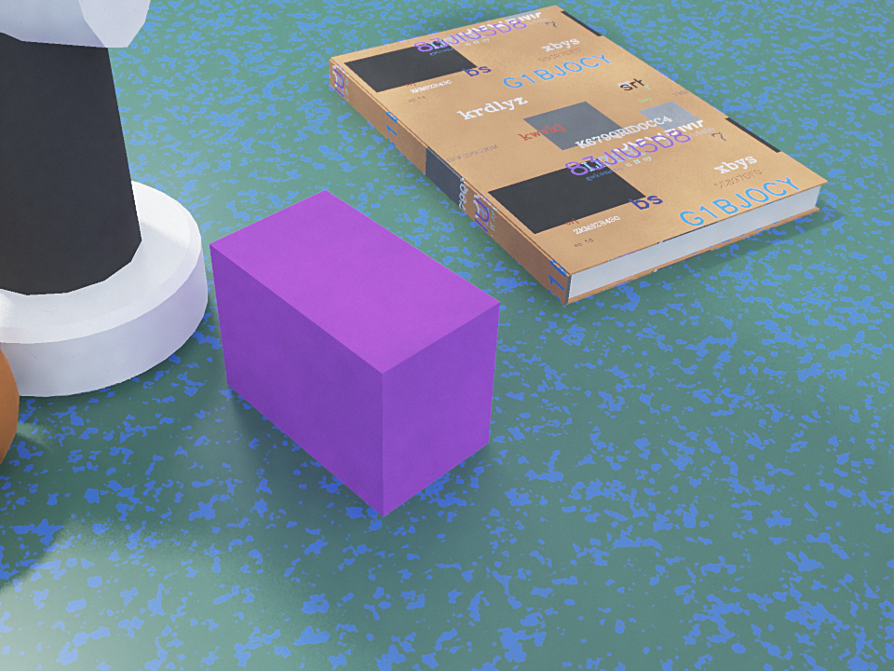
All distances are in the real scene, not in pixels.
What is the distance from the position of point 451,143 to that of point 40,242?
219 mm

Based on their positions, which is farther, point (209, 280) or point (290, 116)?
point (290, 116)

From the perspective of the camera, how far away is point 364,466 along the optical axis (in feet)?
1.255

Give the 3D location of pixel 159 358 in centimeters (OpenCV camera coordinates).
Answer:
(-11.5, 0.9, 44.0)

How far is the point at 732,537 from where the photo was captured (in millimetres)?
388

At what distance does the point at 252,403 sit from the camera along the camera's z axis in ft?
1.406

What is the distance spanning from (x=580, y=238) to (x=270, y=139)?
0.615 ft

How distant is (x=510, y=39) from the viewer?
0.645 m

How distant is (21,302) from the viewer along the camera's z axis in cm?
41.8

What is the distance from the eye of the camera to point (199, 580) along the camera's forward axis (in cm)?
36.6

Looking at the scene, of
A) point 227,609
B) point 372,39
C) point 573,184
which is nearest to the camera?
point 227,609

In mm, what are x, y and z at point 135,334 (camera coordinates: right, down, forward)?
(-120, -1, 424)

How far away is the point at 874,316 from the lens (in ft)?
1.594

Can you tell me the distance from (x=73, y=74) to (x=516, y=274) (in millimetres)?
211

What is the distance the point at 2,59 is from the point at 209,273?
5.98 inches

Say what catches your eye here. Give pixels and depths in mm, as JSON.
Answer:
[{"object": "book", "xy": [573, 148], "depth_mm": 553}]

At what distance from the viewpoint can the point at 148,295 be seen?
1.393 feet

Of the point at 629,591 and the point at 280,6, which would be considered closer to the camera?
the point at 629,591
